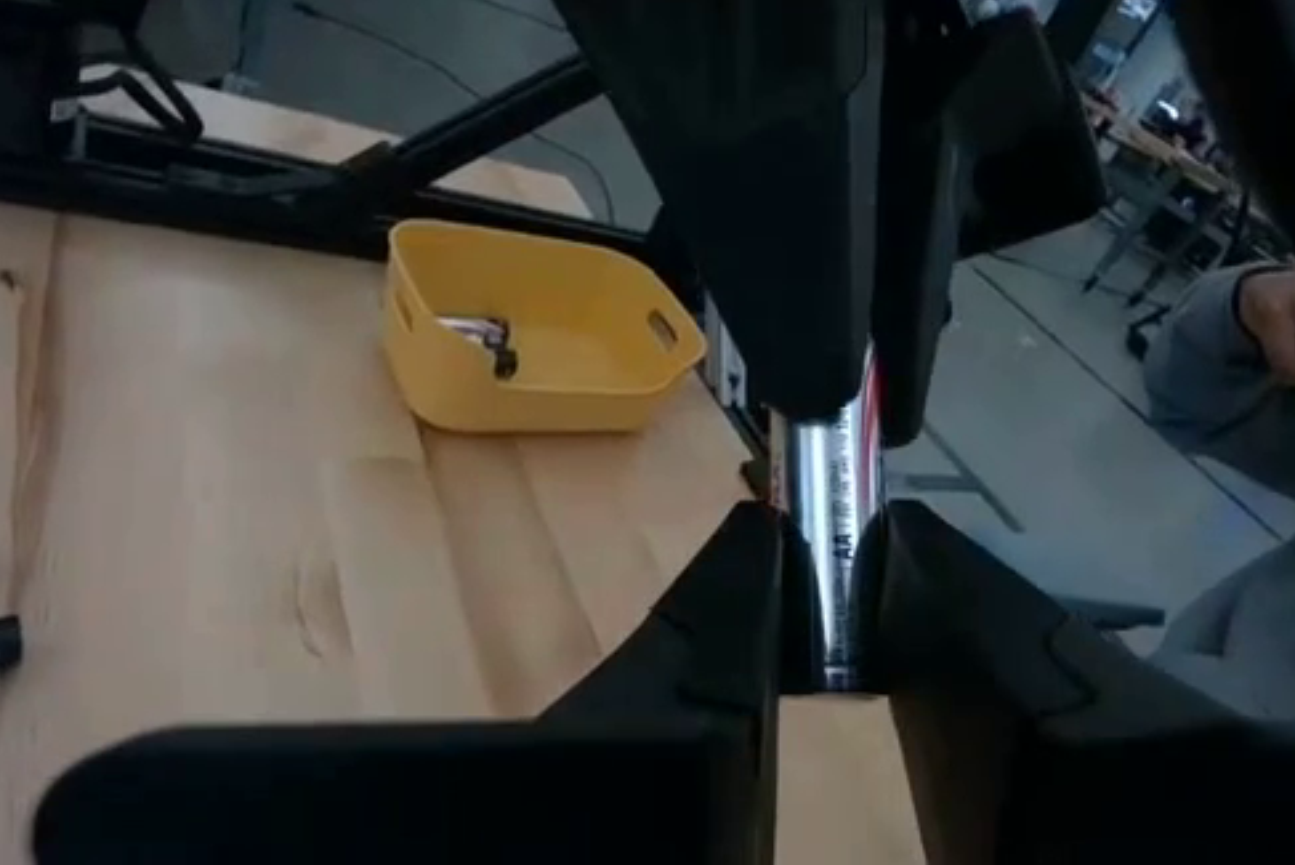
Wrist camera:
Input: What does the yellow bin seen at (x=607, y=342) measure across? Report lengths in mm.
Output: approximately 157 mm
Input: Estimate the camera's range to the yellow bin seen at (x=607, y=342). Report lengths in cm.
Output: approximately 51.4 cm
